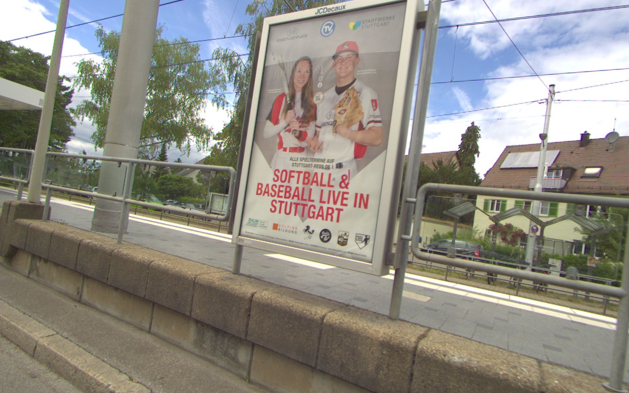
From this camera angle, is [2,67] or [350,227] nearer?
[350,227]

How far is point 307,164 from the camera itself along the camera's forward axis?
8.53 ft

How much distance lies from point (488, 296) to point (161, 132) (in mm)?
24795

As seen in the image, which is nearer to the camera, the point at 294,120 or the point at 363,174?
the point at 363,174

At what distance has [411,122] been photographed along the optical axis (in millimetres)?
2337

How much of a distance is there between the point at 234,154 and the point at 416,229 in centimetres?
1691

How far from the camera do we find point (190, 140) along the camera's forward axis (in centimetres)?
2771

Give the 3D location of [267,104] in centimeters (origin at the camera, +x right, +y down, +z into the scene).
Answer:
(-39, -73, 286)

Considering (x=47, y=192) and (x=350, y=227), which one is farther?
(x=47, y=192)

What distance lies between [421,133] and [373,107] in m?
0.37

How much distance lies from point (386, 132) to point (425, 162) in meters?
0.32

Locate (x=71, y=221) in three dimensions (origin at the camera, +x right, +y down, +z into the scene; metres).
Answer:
(-3.56, 0.36, 4.99)

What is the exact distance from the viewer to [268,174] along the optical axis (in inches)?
109

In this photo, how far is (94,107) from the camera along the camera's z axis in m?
26.1

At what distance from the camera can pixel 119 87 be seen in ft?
14.3

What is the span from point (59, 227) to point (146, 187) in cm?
2090

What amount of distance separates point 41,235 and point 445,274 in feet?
41.0

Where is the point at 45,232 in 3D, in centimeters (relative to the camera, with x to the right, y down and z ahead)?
(-317, 40, 400)

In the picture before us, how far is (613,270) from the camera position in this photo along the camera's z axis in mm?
18849

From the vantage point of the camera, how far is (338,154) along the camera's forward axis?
2495mm

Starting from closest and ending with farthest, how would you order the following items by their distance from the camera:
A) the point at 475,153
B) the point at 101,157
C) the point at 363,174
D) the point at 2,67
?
the point at 363,174, the point at 101,157, the point at 2,67, the point at 475,153

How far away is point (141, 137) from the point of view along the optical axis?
4.60 metres

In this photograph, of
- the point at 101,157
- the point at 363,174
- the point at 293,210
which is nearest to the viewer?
the point at 363,174
